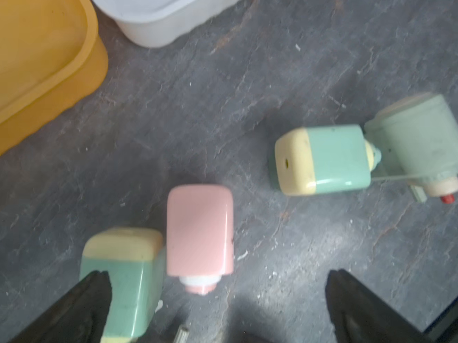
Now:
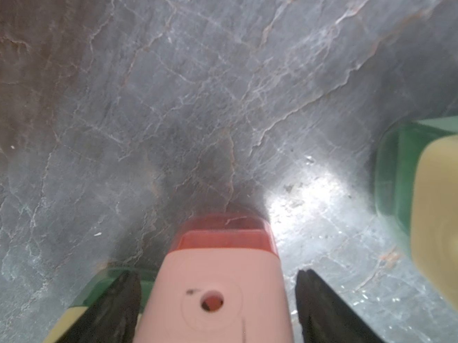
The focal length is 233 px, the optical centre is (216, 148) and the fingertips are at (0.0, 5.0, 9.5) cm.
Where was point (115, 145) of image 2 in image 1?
[147, 151]
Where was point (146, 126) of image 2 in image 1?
[165, 142]
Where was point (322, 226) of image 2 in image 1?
[249, 197]
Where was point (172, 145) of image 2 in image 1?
[177, 152]
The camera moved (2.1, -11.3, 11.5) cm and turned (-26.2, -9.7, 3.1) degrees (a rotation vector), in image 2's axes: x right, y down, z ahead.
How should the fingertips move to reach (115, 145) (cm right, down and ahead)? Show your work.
In image 1: (147, 151)
Lens distortion: small
With the camera's turn undone = (147, 151) rotated by (26.2, 9.7, -3.1) degrees = (181, 42)
Parallax in y = 42 - 145 = -103 px
Pixels from centre = 42 - 148 = -106 px
Depth = (focal length * move down - pixels from centre * move ahead) / parallax = (233 * (-11.3) - (-106) * 11.5) / (-103) = (-2632.9 - (-1219)) / (-103) = -1413.9 / (-103) = 13.7 cm
Right of the camera = (x - centre x) * depth / focal length = (115 - 216) * 13.7 / 233 = -5.9 cm
Down from the camera = (y - centre y) * depth / focal length = (145 - 148) * 13.7 / 233 = -0.2 cm
Offset = (right, down, depth) - fingertips = (-5.9, -0.2, 13.7) - (0.0, 5.0, 9.5) = (-5.9, -5.2, 4.2) cm
Would the fingertips close on that exact spot? no
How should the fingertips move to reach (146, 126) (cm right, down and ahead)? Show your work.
In image 1: (165, 142)
Lens distortion: small
With the camera's turn undone = (165, 142) rotated by (26.2, 9.7, -3.1) degrees = (199, 29)
Parallax in y = 29 - 126 = -97 px
Pixels from centre = 29 - 148 = -119 px
Depth = (focal length * move down - pixels from centre * move ahead) / parallax = (233 * (-11.3) - (-119) * 11.5) / (-97) = (-2632.9 - (-1368.5)) / (-97) = -1264.4 / (-97) = 13.0 cm
Right of the camera = (x - centre x) * depth / focal length = (146 - 216) * 13.0 / 233 = -3.9 cm
Down from the camera = (y - centre y) * depth / focal length = (126 - 148) * 13.0 / 233 = -1.2 cm
Offset = (right, down, depth) - fingertips = (-3.9, -1.2, 13.0) - (0.0, 5.0, 9.5) = (-3.9, -6.2, 3.5) cm
Would the fingertips close on that exact spot? no
